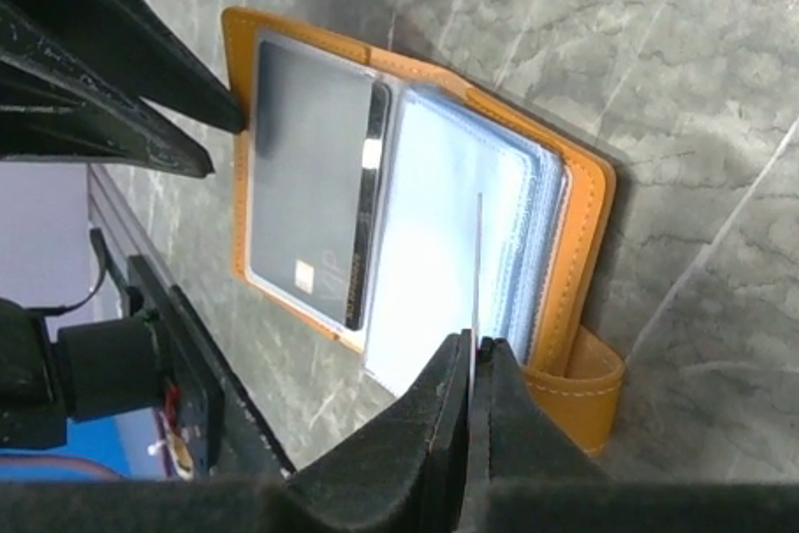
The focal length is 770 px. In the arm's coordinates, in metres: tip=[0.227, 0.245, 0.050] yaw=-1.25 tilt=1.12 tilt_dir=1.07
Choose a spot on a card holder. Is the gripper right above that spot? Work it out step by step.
Card holder: pixel (572, 366)
Where the gripper would land: (627, 324)
Offset right in the image ≈ -0.014 m
Offset up in the image ≈ -0.012 m
Image right, in the arm's axes = (cos(yaw), sin(yaw)) = (cos(-1.25), sin(-1.25)) = (0.315, -0.949)
Image up, in the arm's axes = (-sin(yaw), cos(yaw)) = (0.949, 0.315)
Move = offset right × image right + offset up × image up = -0.014 × (0.315, -0.949) + (-0.012) × (0.949, 0.315) = (-0.016, 0.010) m
Target = tip + move = (0.227, 0.245) + (-0.016, 0.010) = (0.211, 0.255) m
Length of the move = √((-0.016)² + 0.010²) = 0.019 m
Lined up (within 0.02 m)? 0.019 < 0.02, so yes
